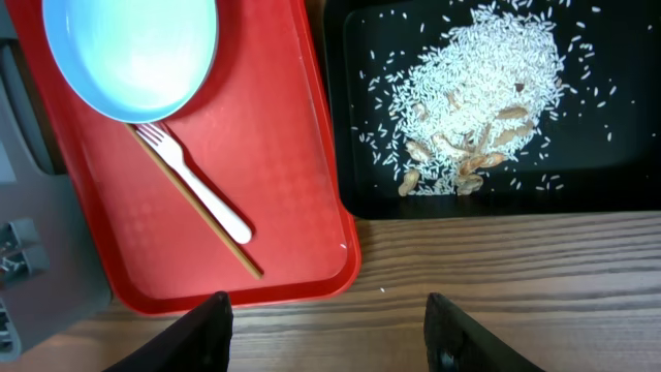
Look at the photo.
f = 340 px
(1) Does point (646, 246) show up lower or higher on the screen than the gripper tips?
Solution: higher
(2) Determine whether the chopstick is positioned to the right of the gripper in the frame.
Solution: no
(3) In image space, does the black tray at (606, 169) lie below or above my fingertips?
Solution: above
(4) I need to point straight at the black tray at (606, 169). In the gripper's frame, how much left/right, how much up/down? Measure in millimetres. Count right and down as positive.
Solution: 225, 29
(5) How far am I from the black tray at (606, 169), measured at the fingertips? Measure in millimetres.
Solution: 289
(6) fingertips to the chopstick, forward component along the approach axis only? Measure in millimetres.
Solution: 231
